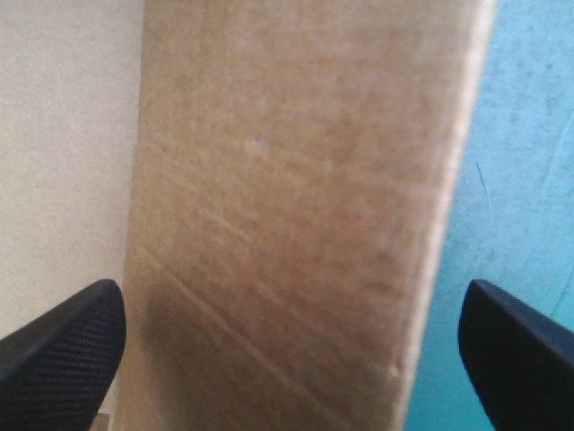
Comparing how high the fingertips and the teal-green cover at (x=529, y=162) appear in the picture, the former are lower.
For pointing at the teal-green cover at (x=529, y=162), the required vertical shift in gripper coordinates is up.
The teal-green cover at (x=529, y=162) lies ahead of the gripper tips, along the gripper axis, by 48 millimetres.
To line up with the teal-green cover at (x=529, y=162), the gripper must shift right.
